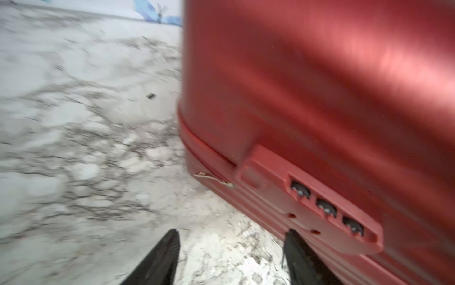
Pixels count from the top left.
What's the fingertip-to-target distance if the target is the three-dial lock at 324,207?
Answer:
Distance from the claw tips to the three-dial lock at 324,207 is estimated at 7.1 centimetres.
